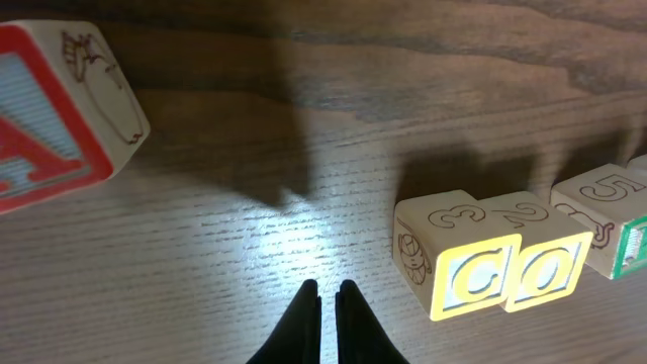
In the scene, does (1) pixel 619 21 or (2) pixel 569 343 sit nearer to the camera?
(1) pixel 619 21

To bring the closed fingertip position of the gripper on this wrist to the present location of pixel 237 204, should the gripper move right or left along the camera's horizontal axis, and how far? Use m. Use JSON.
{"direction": "left", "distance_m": 0.028}

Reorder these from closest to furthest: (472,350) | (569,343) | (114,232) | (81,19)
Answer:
(81,19) → (114,232) → (472,350) → (569,343)

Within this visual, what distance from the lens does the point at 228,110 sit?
93 mm

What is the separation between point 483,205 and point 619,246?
0.154ft

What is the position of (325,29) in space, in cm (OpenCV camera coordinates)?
(0.0, -4.2, 9.0)

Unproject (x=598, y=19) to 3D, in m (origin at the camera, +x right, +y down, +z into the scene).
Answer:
(0.091, -0.054, 0.109)

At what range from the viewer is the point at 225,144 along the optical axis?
0.097 metres

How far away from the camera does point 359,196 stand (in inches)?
4.56

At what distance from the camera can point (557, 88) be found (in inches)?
4.60

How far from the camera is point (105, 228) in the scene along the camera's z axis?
0.323 feet

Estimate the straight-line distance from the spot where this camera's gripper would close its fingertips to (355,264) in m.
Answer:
0.036

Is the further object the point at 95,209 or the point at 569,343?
the point at 569,343

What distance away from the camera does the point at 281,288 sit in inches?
4.92

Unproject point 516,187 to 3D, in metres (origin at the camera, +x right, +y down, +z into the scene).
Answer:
(0.077, 0.002, 0.132)

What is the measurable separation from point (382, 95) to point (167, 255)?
0.283 ft

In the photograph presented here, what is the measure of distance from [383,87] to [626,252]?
10.8cm

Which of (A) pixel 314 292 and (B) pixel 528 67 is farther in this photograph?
(B) pixel 528 67

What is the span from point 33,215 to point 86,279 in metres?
0.025

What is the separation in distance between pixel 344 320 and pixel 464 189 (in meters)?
0.078

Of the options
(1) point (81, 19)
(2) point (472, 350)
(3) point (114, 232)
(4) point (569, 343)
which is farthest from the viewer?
(4) point (569, 343)

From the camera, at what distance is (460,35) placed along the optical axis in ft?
0.327

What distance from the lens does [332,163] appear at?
4.23 inches

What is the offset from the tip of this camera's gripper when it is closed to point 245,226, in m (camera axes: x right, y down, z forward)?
(-0.026, -0.019, 0.014)

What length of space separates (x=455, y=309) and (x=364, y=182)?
0.052 meters

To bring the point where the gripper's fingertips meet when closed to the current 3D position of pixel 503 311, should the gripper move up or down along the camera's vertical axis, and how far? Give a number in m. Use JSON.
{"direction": "down", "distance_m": 0.033}

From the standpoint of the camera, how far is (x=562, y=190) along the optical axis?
0.431 ft
